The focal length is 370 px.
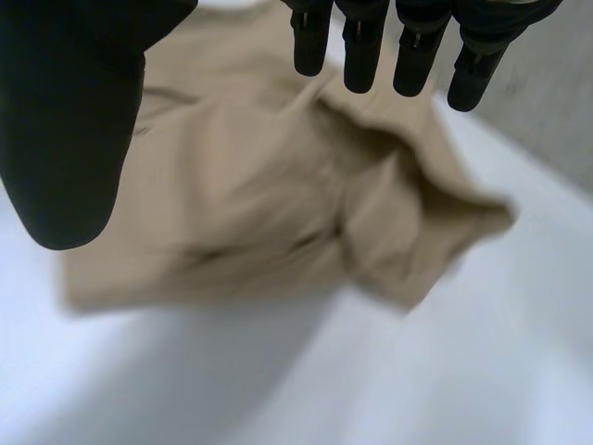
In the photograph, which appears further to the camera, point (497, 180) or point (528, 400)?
point (497, 180)

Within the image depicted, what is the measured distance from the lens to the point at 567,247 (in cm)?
47.3

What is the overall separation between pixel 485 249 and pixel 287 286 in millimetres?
255

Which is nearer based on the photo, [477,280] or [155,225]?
[155,225]

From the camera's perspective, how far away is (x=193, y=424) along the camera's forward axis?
185 mm

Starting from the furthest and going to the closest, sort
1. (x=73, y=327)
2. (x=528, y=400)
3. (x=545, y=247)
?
1. (x=545, y=247)
2. (x=528, y=400)
3. (x=73, y=327)

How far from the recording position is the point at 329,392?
22.4 cm

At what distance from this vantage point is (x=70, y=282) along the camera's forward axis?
20.3 centimetres

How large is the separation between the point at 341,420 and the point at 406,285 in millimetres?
122

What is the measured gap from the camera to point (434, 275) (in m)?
0.320

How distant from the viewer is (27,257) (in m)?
0.204

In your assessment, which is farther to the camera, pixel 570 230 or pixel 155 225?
pixel 570 230

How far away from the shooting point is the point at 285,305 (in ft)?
0.813

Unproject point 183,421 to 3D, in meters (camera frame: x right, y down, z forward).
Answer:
(-0.056, 0.103, 0.184)

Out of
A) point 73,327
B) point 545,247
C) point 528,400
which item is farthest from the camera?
point 545,247

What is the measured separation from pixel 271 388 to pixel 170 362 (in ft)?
0.195

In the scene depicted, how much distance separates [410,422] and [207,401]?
131 millimetres

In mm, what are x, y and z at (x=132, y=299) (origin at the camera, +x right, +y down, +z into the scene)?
(-93, 46, 210)

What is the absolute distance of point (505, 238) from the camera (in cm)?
42.8

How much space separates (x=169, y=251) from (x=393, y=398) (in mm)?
174

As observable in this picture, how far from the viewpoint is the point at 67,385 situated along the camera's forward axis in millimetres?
177

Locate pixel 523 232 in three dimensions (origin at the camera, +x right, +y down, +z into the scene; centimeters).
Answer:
(29.0, 1.6, 45.6)

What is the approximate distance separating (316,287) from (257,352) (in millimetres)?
65
